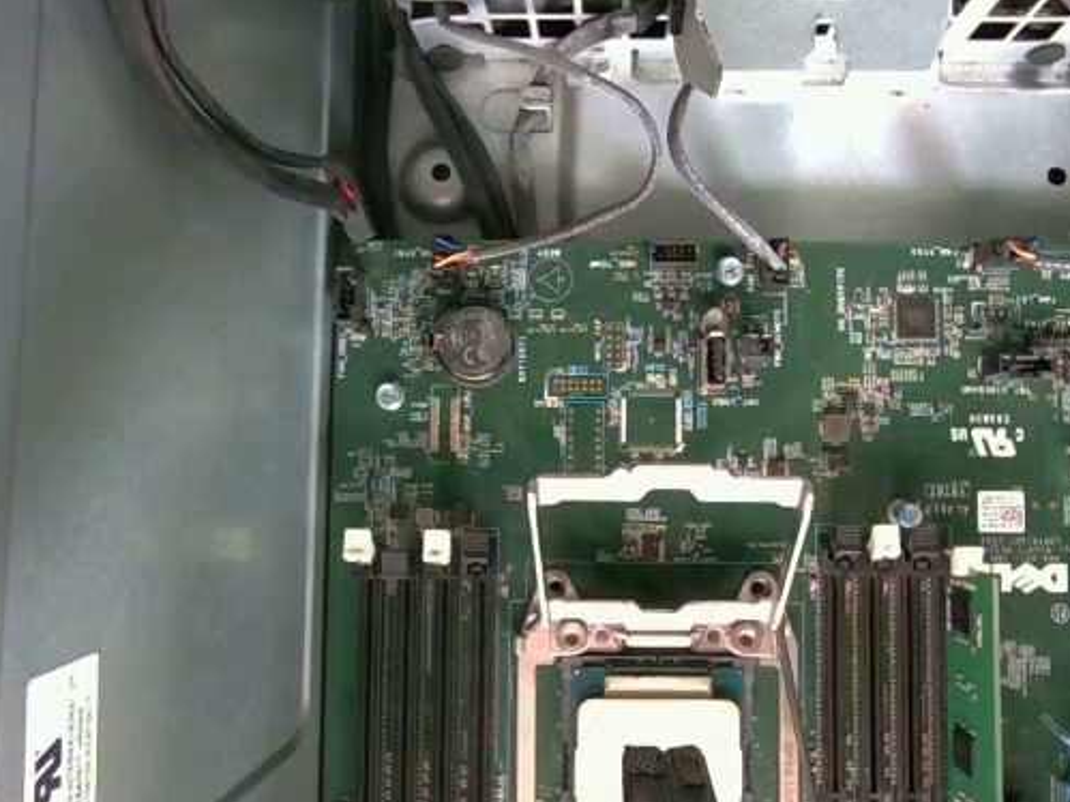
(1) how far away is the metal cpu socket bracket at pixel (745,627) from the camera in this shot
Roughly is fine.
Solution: Depth: 22 cm.
